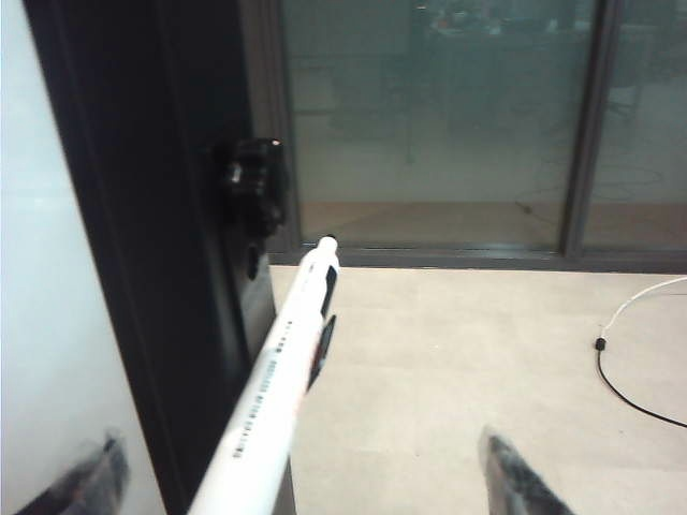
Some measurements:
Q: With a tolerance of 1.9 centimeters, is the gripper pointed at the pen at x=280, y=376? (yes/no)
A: yes
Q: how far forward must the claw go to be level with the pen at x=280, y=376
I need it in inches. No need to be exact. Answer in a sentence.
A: Counting only the direction the gripper points, the pen at x=280, y=376 is ahead of the jaw tips by 1 inch.
